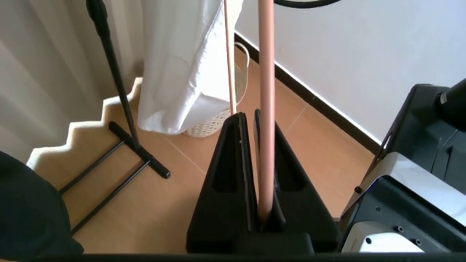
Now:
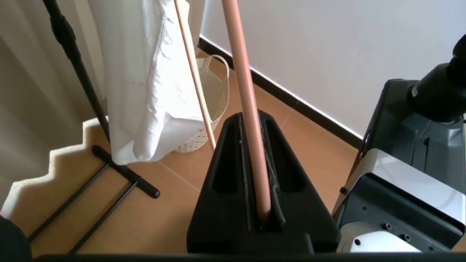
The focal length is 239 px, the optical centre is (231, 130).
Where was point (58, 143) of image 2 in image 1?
[78, 117]
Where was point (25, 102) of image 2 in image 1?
[51, 73]
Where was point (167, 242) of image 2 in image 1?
[173, 221]
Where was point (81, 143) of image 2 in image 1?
[99, 118]
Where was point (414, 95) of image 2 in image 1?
[443, 102]
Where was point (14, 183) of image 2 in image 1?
[34, 149]
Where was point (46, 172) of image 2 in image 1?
[65, 143]
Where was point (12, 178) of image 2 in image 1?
[33, 145]
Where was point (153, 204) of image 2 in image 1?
[164, 183]
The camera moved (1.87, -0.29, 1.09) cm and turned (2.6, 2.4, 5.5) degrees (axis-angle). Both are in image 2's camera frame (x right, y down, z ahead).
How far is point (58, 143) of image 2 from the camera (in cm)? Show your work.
In image 1: (78, 117)
Lens distortion: small
With the camera's turn undone = (78, 117) rotated by (-2.6, -2.4, -5.5) degrees = (63, 143)
Shift in x = 63 - 58 = 5 px, too small to triangulate
Depth by eye ≈ 108.9 cm
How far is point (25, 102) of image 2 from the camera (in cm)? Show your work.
In image 1: (51, 73)
Lens distortion: small
With the camera's turn undone = (51, 73) rotated by (-2.6, -2.4, -5.5) degrees = (32, 101)
Shift in x = 32 - 25 = 7 px, too small to triangulate
Depth by eye ≈ 80.9 cm
